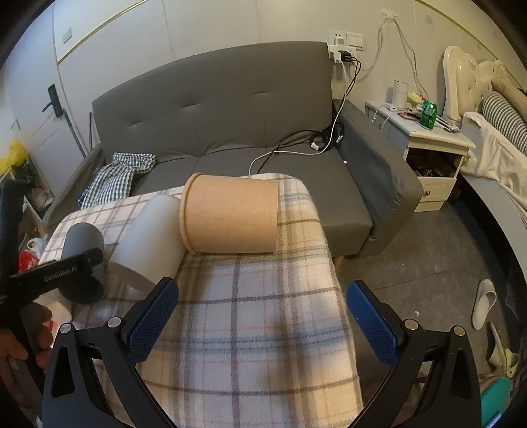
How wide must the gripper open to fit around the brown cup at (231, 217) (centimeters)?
Close to 8.8 cm.
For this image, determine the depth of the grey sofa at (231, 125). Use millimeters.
I'd estimate 760 mm.
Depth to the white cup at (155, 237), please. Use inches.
It's 6.8 in away.
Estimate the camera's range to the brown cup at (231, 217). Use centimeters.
The brown cup at (231, 217) sits about 17.5 cm away.
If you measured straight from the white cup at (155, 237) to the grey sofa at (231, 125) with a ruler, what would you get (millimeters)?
Approximately 715 mm.
